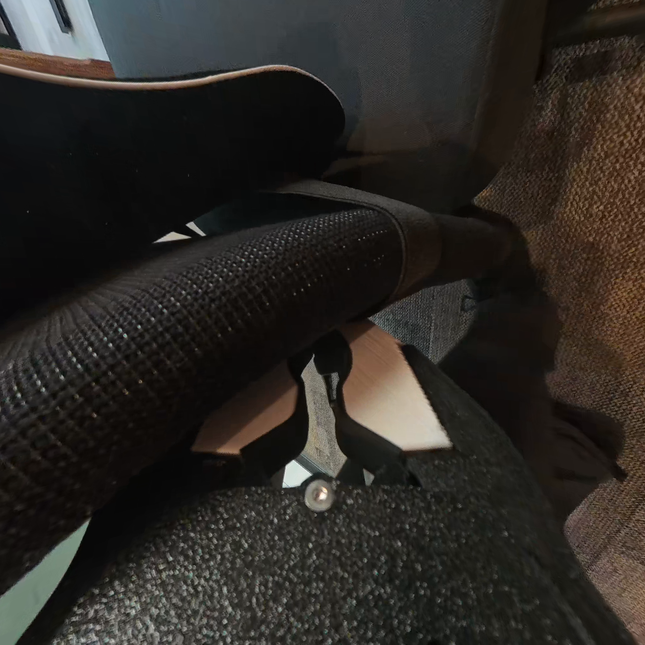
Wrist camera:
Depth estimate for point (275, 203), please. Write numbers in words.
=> One hundred thirty-five millimetres.
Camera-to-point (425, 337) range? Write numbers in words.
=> Seven hundred ninety-three millimetres.
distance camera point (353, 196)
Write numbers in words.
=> One hundred fourteen millimetres.
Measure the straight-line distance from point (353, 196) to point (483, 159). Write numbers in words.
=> One hundred seventeen millimetres.
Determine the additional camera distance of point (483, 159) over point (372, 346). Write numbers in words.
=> Seventy-four millimetres.
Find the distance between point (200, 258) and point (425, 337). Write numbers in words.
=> Seven hundred ninety-five millimetres.
